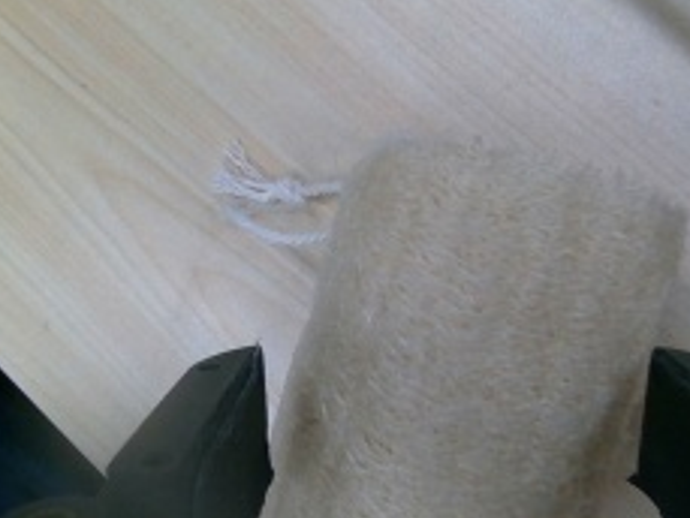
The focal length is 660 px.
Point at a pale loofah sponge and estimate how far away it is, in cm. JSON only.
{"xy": [462, 396], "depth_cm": 9.5}
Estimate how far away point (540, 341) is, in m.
0.093
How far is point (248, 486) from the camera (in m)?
0.088
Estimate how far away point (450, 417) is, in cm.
9.6
